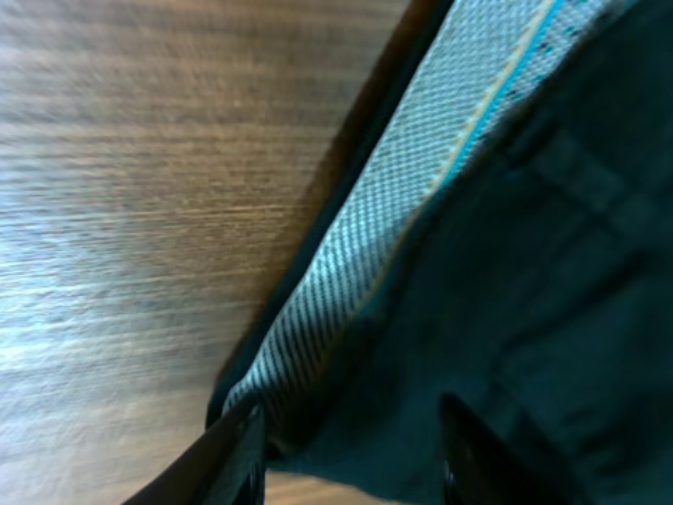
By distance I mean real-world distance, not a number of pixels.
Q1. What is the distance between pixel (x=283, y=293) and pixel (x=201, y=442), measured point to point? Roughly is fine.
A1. 4 cm or so.

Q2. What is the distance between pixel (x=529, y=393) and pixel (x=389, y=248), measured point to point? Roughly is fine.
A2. 7 cm or so.

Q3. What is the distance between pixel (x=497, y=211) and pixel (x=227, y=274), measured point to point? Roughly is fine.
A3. 6 cm or so.

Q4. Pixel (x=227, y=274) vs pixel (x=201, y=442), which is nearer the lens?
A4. pixel (x=201, y=442)

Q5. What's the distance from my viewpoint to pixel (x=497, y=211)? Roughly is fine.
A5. 11 cm.

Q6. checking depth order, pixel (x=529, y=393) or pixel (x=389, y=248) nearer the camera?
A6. Pixel (x=389, y=248) is closest.

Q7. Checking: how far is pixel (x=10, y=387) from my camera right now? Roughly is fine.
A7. I'd estimate 10 cm.

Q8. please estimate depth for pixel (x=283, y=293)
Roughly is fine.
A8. Somewhere near 11 cm.

